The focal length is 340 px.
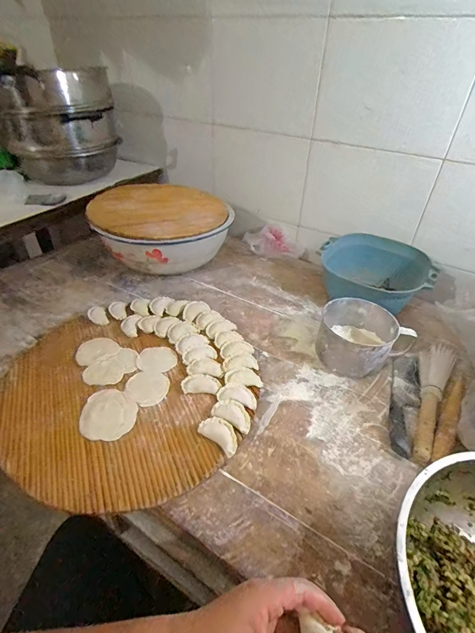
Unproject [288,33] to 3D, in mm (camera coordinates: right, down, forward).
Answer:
(143, -798, 954)

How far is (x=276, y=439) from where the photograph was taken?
55.0cm

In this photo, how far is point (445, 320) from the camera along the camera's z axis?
0.793 m

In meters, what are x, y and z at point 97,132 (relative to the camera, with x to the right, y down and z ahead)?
(-0.390, -0.512, 0.941)

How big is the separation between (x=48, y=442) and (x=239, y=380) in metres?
0.310

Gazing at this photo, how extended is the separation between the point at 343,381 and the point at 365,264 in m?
0.378

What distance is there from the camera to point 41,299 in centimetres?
77.9

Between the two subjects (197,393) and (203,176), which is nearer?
(197,393)

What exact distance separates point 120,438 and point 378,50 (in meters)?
0.945

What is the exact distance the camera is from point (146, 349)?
26.09 inches

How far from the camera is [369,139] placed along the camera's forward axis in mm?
860

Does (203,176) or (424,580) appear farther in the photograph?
(203,176)

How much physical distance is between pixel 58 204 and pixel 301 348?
757mm

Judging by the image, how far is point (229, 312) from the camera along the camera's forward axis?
787 mm

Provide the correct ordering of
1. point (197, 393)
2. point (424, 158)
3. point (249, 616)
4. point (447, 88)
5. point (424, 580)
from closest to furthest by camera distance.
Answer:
1. point (249, 616)
2. point (424, 580)
3. point (197, 393)
4. point (447, 88)
5. point (424, 158)

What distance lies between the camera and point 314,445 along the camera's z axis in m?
0.543

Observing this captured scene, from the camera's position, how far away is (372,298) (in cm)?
76.4

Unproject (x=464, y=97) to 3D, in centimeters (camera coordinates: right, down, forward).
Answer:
(47.2, -45.5, 70.3)

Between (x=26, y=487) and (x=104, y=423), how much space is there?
0.404ft

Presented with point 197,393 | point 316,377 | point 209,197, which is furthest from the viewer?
point 209,197

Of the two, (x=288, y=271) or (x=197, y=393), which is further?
(x=288, y=271)

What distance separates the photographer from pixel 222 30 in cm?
90.4

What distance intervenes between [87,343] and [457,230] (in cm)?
90.2
